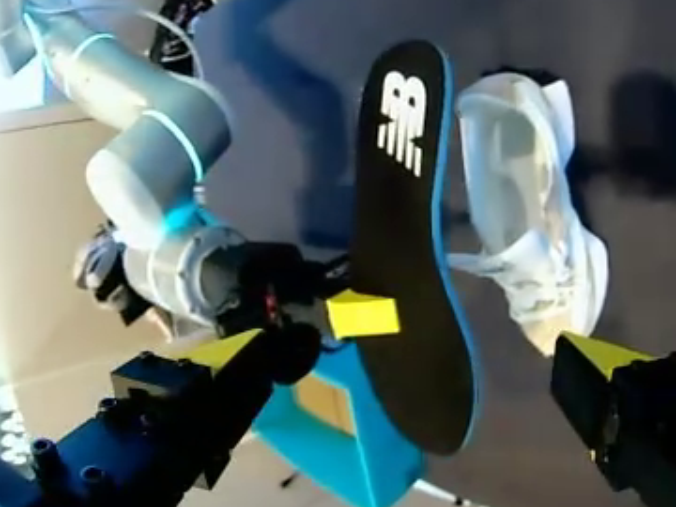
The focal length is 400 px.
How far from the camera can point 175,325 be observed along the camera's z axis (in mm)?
1970

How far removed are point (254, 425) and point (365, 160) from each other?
0.786m

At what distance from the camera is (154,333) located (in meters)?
2.422

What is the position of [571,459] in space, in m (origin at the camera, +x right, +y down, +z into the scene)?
(0.294, 0.298, 0.422)

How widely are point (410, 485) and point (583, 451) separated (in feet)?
1.041

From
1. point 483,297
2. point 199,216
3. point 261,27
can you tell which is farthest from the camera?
point 261,27

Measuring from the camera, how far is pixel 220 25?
0.765 meters

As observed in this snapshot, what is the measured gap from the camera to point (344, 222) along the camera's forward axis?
2.001ft

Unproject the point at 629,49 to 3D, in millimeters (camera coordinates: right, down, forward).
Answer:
(263, -181, 254)

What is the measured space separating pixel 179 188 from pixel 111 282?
1.573 metres

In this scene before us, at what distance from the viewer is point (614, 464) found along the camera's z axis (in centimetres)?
5.6

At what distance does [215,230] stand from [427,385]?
0.802ft

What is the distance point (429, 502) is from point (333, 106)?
193.6cm

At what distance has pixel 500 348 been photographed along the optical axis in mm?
462

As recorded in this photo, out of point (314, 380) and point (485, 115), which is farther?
point (314, 380)

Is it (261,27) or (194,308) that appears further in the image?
(261,27)

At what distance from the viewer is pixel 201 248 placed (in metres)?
0.349

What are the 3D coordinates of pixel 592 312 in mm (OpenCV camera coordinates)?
(242, 67, 328)

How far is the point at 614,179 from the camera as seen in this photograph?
30.7 cm

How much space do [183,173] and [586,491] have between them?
0.654 metres

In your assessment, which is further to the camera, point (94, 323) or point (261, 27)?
point (94, 323)

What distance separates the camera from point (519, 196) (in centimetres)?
30.5

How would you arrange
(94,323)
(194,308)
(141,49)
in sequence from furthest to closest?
(94,323) > (141,49) > (194,308)
